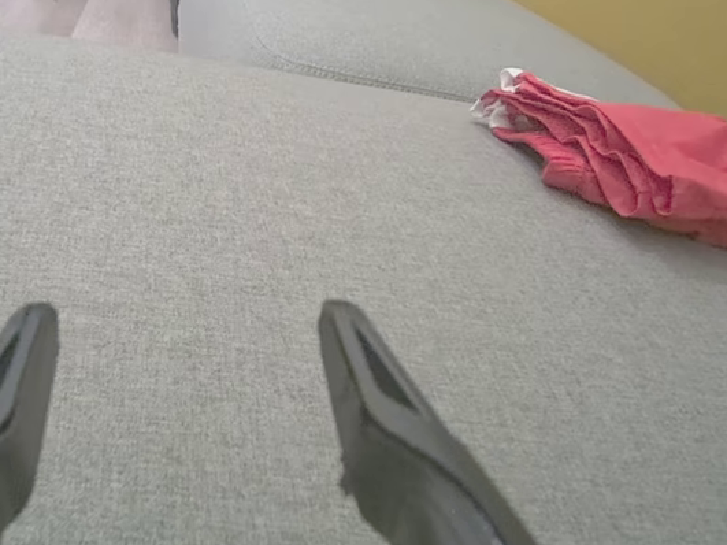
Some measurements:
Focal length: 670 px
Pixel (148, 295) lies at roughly 21.4 centimeters from the camera.
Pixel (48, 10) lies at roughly 168.3 centimeters from the camera.
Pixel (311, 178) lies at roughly 31.2 centimeters from the camera.
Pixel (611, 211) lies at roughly 38.2 centimeters from the camera.
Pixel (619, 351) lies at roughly 27.9 centimeters from the camera.
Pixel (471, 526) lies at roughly 7.4 centimeters from the camera.
